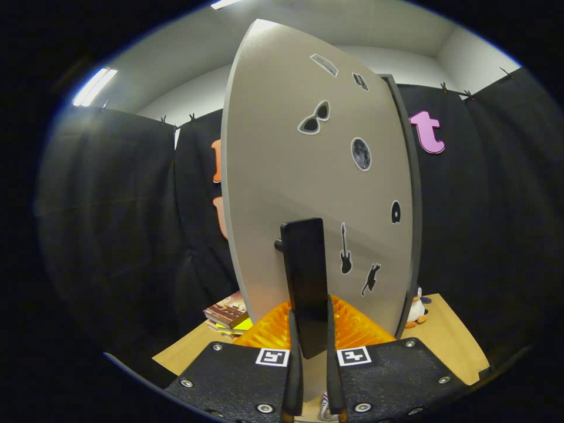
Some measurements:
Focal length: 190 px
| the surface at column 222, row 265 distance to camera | 90 centimeters. |
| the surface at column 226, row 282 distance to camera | 90 centimeters. |
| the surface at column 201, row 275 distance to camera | 87 centimeters. |
